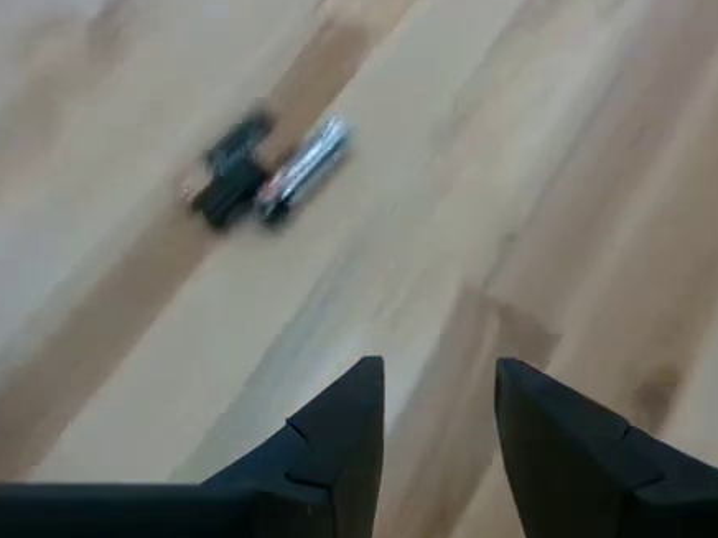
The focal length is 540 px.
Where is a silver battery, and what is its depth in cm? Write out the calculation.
Location: (297, 180)
Opposite edges: (262, 219), (347, 125)
Apparent span = √((347 - 262)² + (219 - 125)²) = 127 px
Actual span ≈ 5.2 cm
Distance from the camera = focal length · actual span / apparent span = 540 · 5.2 / 127 = 22.1 cm
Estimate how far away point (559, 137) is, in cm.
22.1
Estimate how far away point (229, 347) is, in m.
0.195
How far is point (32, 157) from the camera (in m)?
0.227
